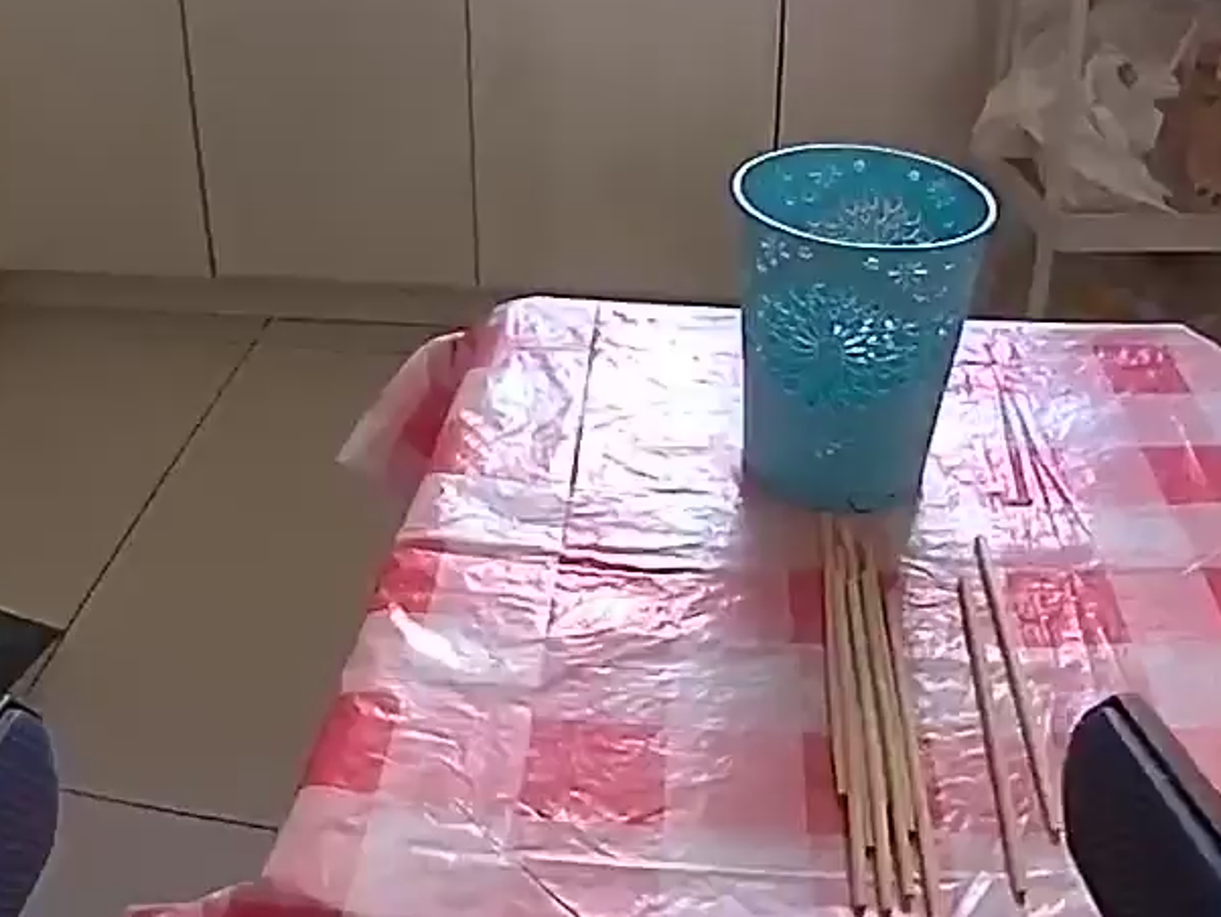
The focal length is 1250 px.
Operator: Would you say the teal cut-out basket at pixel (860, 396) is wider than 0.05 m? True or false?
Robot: true
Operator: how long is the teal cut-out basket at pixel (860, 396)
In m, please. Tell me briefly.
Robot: It measures roughly 0.196 m.
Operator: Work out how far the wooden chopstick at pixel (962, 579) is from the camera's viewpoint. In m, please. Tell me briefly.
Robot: I'd say 0.581 m.
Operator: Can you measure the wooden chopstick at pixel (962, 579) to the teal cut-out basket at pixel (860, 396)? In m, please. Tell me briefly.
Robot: That's roughly 0.103 m.
